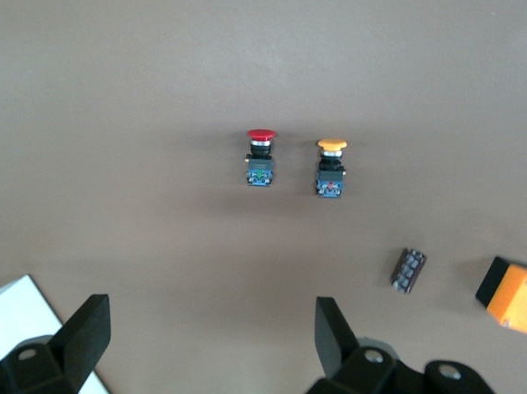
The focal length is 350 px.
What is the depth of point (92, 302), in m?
0.140
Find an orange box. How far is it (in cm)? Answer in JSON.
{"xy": [507, 293], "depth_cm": 48.5}
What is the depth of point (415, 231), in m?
0.528
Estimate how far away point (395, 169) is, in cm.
50.9
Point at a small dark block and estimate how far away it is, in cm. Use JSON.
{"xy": [407, 270], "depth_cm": 52.1}
